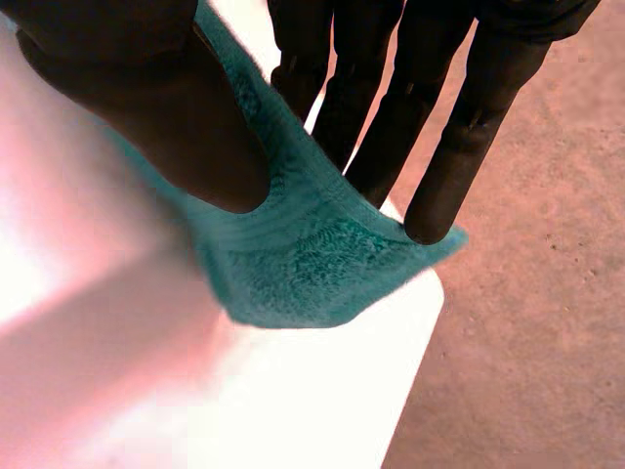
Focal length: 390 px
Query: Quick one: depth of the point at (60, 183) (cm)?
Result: About 31.1 cm
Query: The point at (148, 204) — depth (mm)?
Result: About 361 mm
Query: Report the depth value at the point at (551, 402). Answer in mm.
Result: About 765 mm
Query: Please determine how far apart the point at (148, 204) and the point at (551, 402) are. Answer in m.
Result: About 0.839 m
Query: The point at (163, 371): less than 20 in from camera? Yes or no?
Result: Yes
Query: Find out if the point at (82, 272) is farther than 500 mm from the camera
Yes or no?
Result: No
